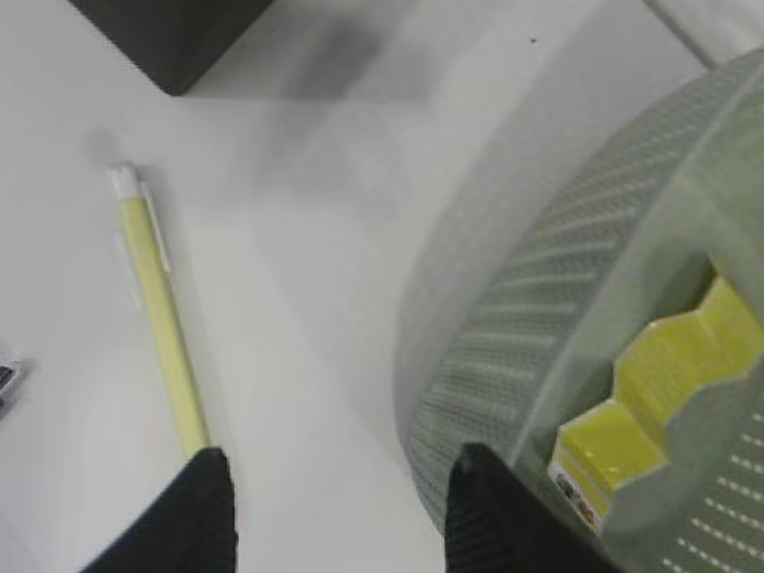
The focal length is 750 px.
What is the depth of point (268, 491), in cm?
26.4
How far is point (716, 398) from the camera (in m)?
0.324
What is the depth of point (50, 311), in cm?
24.1
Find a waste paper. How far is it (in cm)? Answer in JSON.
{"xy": [655, 393], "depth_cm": 30.9}
